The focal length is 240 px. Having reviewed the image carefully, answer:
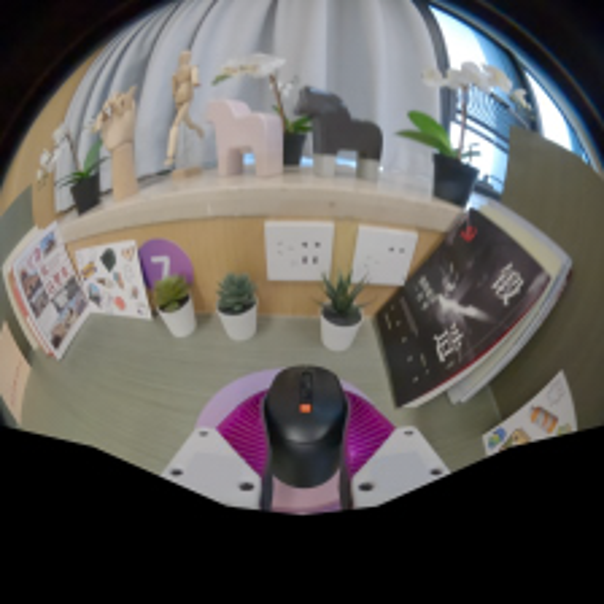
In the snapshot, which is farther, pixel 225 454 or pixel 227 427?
pixel 227 427

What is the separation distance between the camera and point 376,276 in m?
0.337

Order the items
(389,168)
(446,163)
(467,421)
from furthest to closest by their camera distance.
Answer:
(389,168)
(446,163)
(467,421)

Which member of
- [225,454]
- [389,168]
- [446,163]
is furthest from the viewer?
[389,168]

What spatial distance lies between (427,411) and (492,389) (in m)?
0.138

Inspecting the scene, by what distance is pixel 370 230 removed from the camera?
0.294 metres

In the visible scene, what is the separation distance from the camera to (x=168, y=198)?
0.265m

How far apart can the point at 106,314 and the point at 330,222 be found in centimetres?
48.2

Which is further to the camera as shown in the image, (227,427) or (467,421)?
(467,421)

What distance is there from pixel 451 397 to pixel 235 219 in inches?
15.20

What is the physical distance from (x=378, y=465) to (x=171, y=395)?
291mm

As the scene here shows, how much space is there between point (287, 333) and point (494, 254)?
31.6 centimetres

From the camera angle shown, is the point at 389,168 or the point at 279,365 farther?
the point at 389,168

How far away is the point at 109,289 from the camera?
1.127ft

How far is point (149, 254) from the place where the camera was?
31.9cm

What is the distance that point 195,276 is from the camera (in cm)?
34.5

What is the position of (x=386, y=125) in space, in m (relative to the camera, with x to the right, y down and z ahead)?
(0.227, -0.473, 0.468)

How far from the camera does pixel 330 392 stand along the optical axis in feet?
0.409

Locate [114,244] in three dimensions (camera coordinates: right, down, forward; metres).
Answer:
(-0.325, -0.099, 0.300)

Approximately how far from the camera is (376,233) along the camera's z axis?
11.66 inches

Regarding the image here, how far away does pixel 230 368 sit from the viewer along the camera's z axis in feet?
1.019

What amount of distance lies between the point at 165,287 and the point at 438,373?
1.243 feet

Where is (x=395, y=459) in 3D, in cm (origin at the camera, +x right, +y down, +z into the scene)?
(3.7, 6.3, 7.3)
